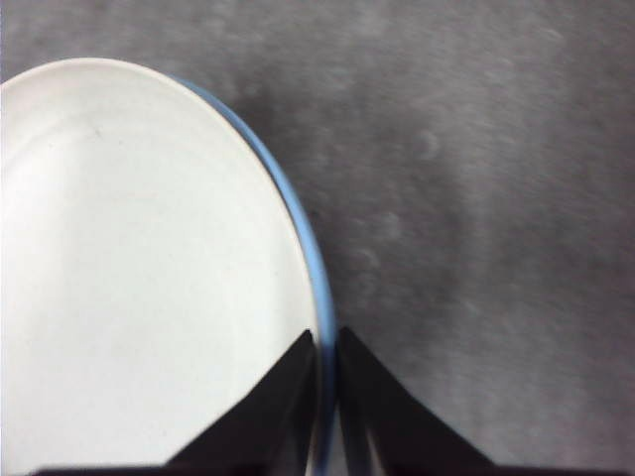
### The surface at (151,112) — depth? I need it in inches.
approx. 6.2 inches

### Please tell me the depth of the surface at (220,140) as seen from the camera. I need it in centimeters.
approx. 14.8 centimeters

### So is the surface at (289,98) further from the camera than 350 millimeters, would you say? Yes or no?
no

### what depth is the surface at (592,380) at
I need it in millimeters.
approx. 169 millimeters

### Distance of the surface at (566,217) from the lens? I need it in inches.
approx. 7.3 inches

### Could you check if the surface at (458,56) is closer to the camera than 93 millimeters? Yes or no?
no

